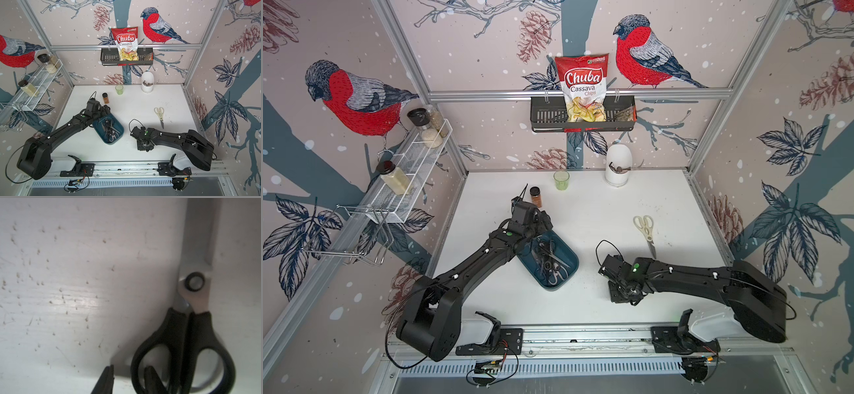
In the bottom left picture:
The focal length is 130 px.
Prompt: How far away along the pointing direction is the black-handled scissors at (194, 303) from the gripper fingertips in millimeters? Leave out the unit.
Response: 6

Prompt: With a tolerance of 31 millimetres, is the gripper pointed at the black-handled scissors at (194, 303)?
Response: No.

